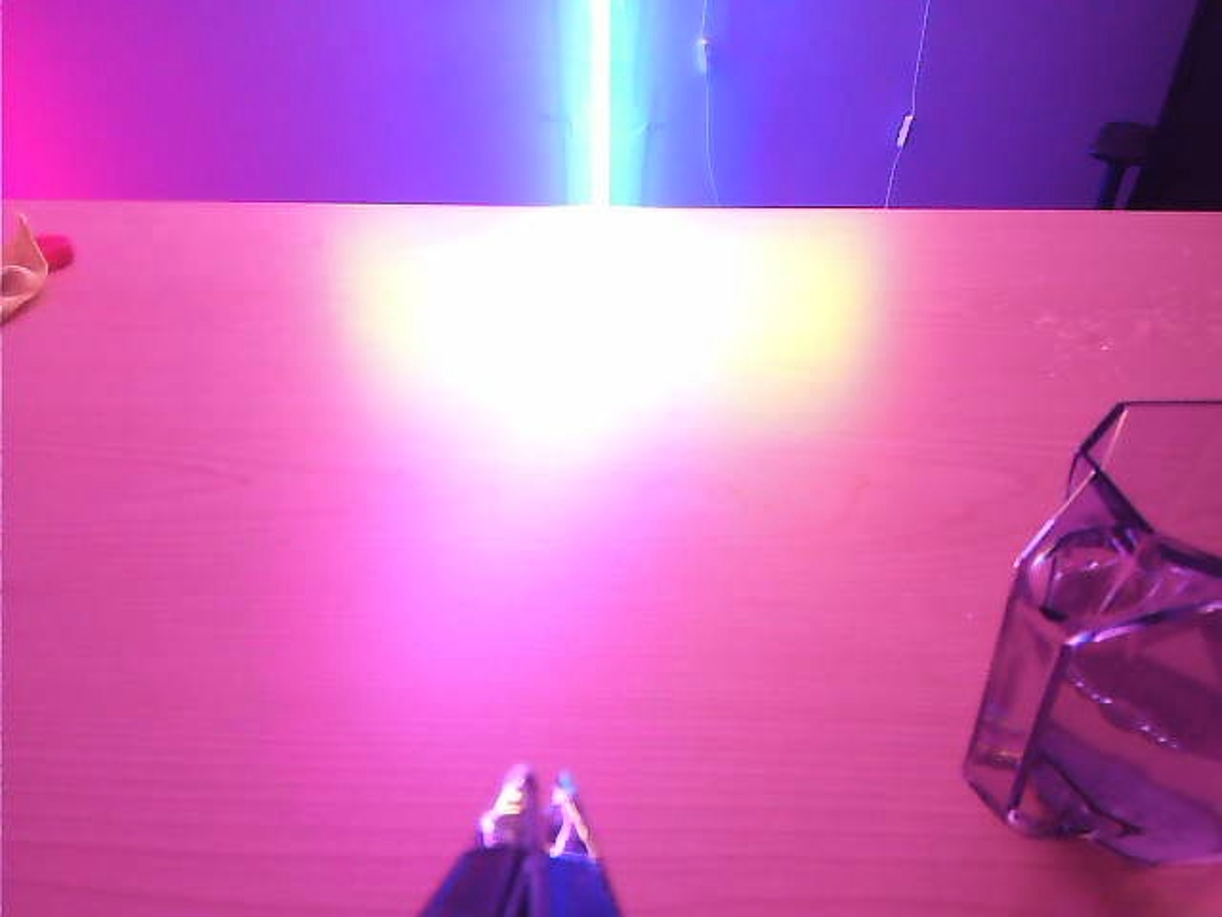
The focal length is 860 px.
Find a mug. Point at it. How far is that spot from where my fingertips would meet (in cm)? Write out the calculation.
Where the fingertips would meet: at (542, 808), depth: about 9.5 cm
Mug: at (1117, 640), depth: about 17.6 cm
Forward = object depth - fingertip depth = 17.6 - 9.5 = 8.1 cm
Right of the fingertips: about 10.8 cm
Down from the fingertips: about -0.2 cm
Total distance = sqrt(forward^2 + right^2 + down^2) = sqrt(8.1^2 + 10.8^2 + (-0.2)^2) = 13.5 cm
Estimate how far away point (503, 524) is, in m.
0.351
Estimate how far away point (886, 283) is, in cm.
56.1
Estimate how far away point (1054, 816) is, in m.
0.227
